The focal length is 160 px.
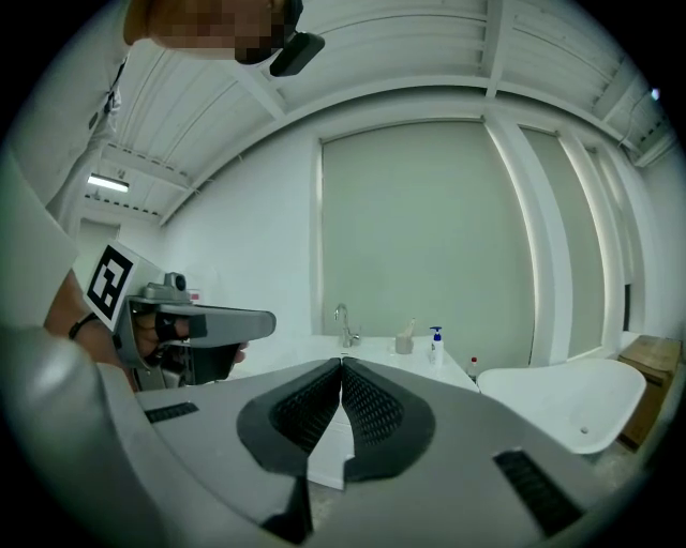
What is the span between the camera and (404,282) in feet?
3.48

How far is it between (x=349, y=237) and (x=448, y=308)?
2.839ft

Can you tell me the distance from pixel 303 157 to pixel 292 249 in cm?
82.6

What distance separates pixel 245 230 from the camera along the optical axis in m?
1.31

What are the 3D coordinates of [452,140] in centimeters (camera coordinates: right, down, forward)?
(94.0, -114.6, 100.9)

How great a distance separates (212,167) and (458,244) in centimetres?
267.9

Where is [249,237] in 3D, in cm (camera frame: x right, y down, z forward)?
(-84.1, -31.2, 128.8)

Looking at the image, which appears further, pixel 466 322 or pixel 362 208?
pixel 362 208

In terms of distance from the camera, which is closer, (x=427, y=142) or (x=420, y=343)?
(x=420, y=343)

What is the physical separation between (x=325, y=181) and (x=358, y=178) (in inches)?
11.77

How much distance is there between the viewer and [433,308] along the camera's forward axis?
98.9cm

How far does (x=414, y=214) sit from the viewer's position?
107.5 cm

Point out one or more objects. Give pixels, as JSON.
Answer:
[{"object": "white bathtub", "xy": [568, 390]}]

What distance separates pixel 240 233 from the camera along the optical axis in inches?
52.47

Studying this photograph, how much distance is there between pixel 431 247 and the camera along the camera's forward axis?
1025 mm

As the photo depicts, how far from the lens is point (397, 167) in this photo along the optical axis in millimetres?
1136

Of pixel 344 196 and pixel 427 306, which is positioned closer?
pixel 427 306

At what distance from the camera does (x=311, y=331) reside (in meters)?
1.03
